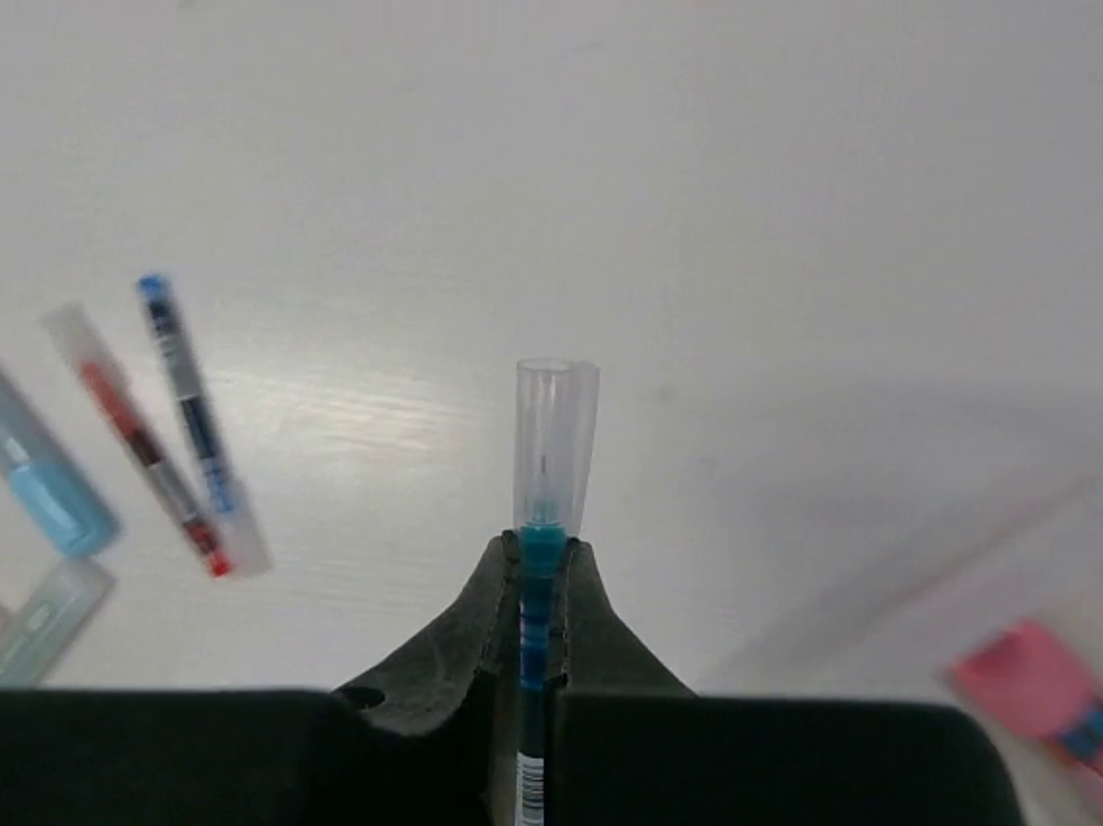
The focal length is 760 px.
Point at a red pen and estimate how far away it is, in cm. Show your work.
Pixel: (72, 329)
Opposite edges: (57, 311), (229, 568)
Apparent size = sqrt((229 - 57)^2 + (568 - 311)^2) = 309 px
Actual size: about 14.0 cm
Distance from the camera = focal length * actual size / apparent size = 760 * 14.0 / 309 = 34.4 cm
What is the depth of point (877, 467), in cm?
34.4
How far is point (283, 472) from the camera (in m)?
0.345
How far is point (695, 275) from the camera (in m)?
0.341
